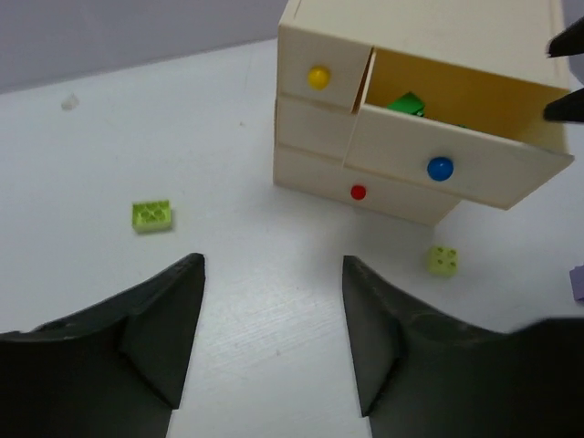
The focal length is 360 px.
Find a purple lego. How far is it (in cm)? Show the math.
Location: (577, 274)
Endpoints: (576, 266), (576, 300)
Apparent span = 300 - 266 = 34 px
Actual span ~ 4.3 cm
Distance = focal length * actual span / apparent span = 360 * 4.3 / 34 = 45.5 cm
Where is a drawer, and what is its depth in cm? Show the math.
Location: (509, 151)
Endpoints: (359, 111), (572, 157)
Apparent span = sqrt((572 - 359)**2 + (157 - 111)**2) = 218 px
Actual span ~ 14.8 cm
Distance = focal length * actual span / apparent span = 360 * 14.8 / 218 = 24.4 cm
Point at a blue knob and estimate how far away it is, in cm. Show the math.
Location: (441, 166)
Endpoints: (440, 157), (440, 181)
Apparent span = 181 - 157 = 24 px
Actual span ~ 1.8 cm
Distance = focal length * actual span / apparent span = 360 * 1.8 / 24 = 27.0 cm
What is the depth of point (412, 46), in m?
0.282
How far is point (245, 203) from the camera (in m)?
0.483
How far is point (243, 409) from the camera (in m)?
0.376
